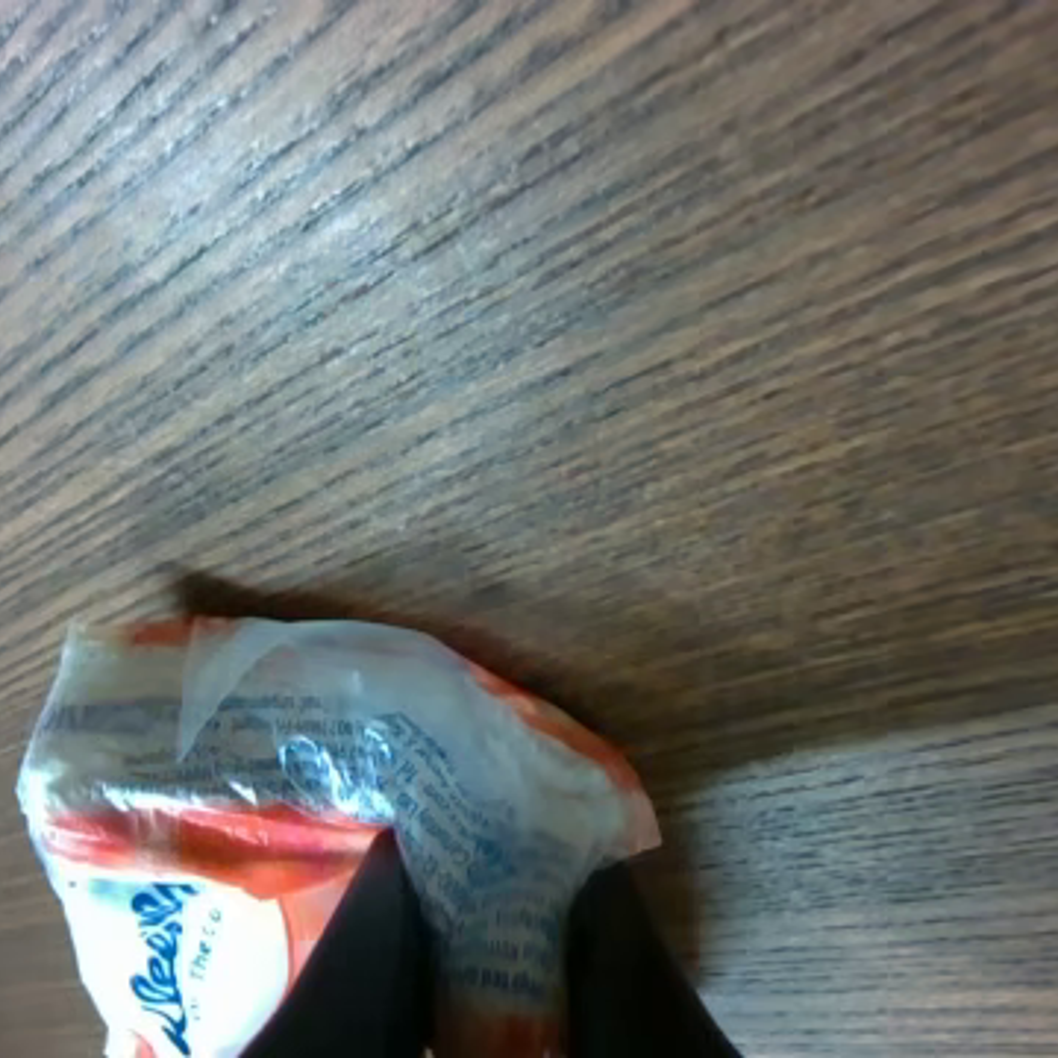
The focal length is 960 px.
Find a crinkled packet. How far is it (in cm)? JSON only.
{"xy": [248, 745], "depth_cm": 9.4}
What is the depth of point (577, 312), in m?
0.077
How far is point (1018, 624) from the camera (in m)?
0.076
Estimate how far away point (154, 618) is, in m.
0.116
